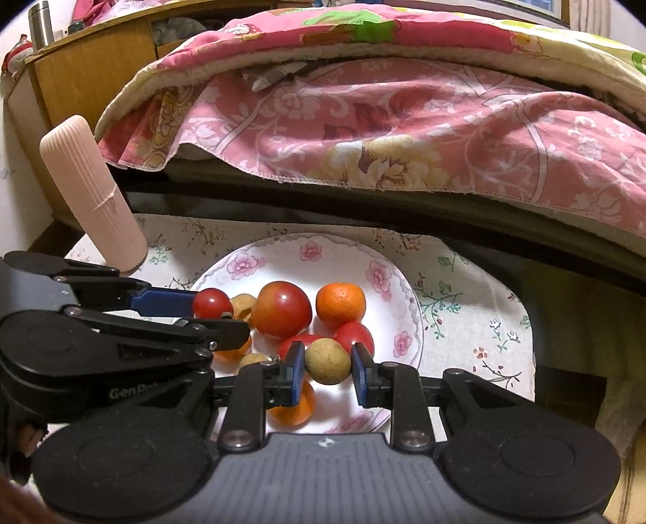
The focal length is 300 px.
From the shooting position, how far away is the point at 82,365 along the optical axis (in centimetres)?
6.6

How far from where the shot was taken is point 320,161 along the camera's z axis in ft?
0.631

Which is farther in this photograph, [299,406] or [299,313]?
[299,313]

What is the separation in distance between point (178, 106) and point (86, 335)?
0.263m

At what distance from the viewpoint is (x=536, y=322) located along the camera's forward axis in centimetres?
22.8

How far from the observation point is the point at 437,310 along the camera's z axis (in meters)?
0.225

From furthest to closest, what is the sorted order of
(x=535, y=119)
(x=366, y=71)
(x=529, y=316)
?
(x=529, y=316) → (x=366, y=71) → (x=535, y=119)

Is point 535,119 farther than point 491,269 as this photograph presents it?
No

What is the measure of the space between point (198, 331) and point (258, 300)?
0.249 ft

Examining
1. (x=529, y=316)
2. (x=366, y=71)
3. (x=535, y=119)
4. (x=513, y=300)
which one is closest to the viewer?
(x=535, y=119)

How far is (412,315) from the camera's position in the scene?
0.192 m

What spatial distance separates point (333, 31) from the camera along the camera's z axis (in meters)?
0.157

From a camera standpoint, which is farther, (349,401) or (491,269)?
(491,269)

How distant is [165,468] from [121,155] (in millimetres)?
350

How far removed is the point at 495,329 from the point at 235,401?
0.204 meters

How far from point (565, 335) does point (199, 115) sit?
1.291 ft

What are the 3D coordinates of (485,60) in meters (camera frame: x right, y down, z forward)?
(0.122, -0.168, 0.159)

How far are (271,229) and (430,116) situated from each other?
169 mm

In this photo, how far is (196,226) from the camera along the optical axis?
311 millimetres

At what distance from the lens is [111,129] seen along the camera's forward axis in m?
0.269

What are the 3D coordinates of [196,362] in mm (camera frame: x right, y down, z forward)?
(-50, 32, 107)

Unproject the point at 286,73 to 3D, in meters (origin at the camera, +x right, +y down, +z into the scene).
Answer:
(-0.030, -0.156, 0.187)

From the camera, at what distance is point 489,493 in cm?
3.6
